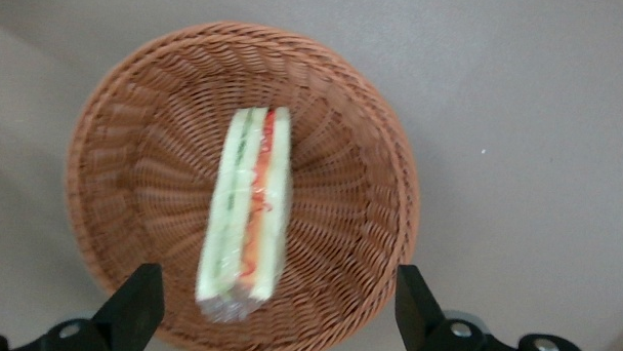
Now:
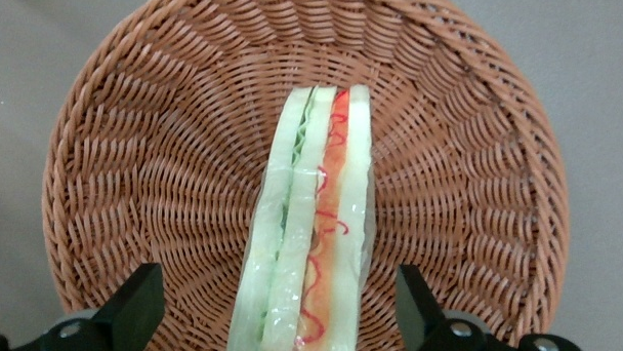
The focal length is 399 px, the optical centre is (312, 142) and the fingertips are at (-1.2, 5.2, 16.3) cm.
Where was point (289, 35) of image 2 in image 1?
[233, 68]
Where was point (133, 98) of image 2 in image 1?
[124, 118]
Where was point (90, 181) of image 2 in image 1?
[97, 179]
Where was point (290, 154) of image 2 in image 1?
[234, 160]
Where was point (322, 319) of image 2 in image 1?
[252, 263]
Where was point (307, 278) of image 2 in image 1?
[244, 240]
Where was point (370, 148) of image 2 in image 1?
[288, 152]
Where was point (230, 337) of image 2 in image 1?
[198, 276]
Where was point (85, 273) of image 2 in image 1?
[98, 244]
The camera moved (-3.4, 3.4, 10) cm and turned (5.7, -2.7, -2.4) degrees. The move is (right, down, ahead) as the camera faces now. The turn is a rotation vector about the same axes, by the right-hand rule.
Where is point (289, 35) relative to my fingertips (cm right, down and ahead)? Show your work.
In image 1: (233, 68)
Lens distortion: small
With the camera's turn undone = (233, 68) rotated by (-5.7, 2.7, 2.4) degrees = (256, 106)
Shift in y = 106 - 35 = 71 px
Pixels from centre = 106 - 142 = -36 px
Depth = (focal length × move down - pixels from centre × move ahead) / shift = (399 × 3.4 - (-36) × 10) / 71 = (1356.6 - (-360)) / 71 = 1716.6 / 71 = 24.2 cm
Right of the camera = (x - centre x) × depth / focal length = (289 - 312) × 24.2 / 399 = -1.4 cm
Down from the camera = (y - centre y) × depth / focal length = (35 - 142) × 24.2 / 399 = -6.5 cm
Offset = (right, down, depth) - fingertips = (-1.4, -6.5, 24.2) - (-1.2, 5.2, 16.3) = (-0.2, -11.7, 7.9) cm
Between the fingers? no
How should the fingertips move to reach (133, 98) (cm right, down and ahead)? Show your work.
In image 1: (124, 118)
Lens distortion: small
With the camera's turn undone = (124, 118) rotated by (-5.7, 2.7, 2.4) degrees = (147, 151)
Shift in y = 151 - 98 = 53 px
Pixels from centre = 151 - 142 = 9 px
Depth = (focal length × move down - pixels from centre × move ahead) / shift = (399 × 3.4 - 9 × 10) / 53 = (1356.6 - 90) / 53 = 1266.6 / 53 = 23.9 cm
Right of the camera = (x - centre x) × depth / focal length = (133 - 312) × 23.9 / 399 = -10.7 cm
Down from the camera = (y - centre y) × depth / focal length = (98 - 142) × 23.9 / 399 = -2.6 cm
Offset = (right, down, depth) - fingertips = (-10.7, -2.6, 23.9) - (-1.2, 5.2, 16.3) = (-9.5, -7.8, 7.6) cm
Between the fingers? no
